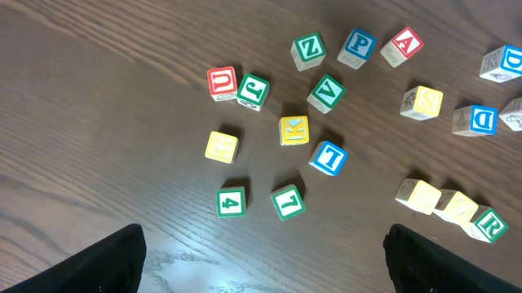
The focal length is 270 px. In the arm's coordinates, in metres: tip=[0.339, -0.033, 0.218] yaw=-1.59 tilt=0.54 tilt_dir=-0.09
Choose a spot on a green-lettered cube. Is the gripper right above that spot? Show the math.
Green-lettered cube: at (231, 198)
Spot straight below the gripper: (254, 190)
Gap right in the image ≈ -0.025 m
Gap up in the image ≈ -0.007 m
Image right, in the arm's axes = (cos(yaw), sin(yaw)) = (cos(-1.59), sin(-1.59)) = (-0.019, -1.000)
Image up, in the arm's axes = (-sin(yaw), cos(yaw)) = (1.000, -0.019)
Move = gap right × image right + gap up × image up = -0.025 × (-0.019, -1.000) + (-0.007) × (1.000, -0.019) = (-0.007, 0.025) m
Target = tip + move = (0.339, -0.033) + (-0.007, 0.025) = (0.332, -0.008) m
Length of the move = √((-0.007)² + 0.025²) = 0.026 m
Lined up (within 0.02 m)? 0.026 ≥ 0.02, so no
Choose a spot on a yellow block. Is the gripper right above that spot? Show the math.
Yellow block: at (222, 146)
Spot straight below the gripper: (254, 190)
Gap right in the image ≈ -0.036 m
Gap up in the image ≈ 0.050 m
Image right, in the arm's axes = (cos(yaw), sin(yaw)) = (cos(-1.59), sin(-1.59)) = (-0.019, -1.000)
Image up, in the arm's axes = (-sin(yaw), cos(yaw)) = (1.000, -0.019)
Move = gap right × image right + gap up × image up = -0.036 × (-0.019, -1.000) + 0.050 × (1.000, -0.019) = (0.051, 0.035) m
Target = tip + move = (0.339, -0.033) + (0.051, 0.035) = (0.390, 0.002) m
Length of the move = √(0.051² + 0.035²) = 0.062 m
Lined up (within 0.02 m)? 0.062 ≥ 0.02, so no
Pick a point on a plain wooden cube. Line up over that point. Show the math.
Plain wooden cube: at (418, 195)
Spot straight below the gripper: (254, 190)
Gap right in the image ≈ 0.183 m
Gap up in the image ≈ -0.002 m
Image right, in the arm's axes = (cos(yaw), sin(yaw)) = (cos(-1.59), sin(-1.59)) = (-0.019, -1.000)
Image up, in the arm's axes = (-sin(yaw), cos(yaw)) = (1.000, -0.019)
Move = gap right × image right + gap up × image up = 0.183 × (-0.019, -1.000) + (-0.002) × (1.000, -0.019) = (-0.005, -0.183) m
Target = tip + move = (0.339, -0.033) + (-0.005, -0.183) = (0.334, -0.216) m
Length of the move = √((-0.005)² + (-0.183)²) = 0.183 m
Lined up to begin with (within 0.02 m)? 0.183 ≥ 0.02, so no
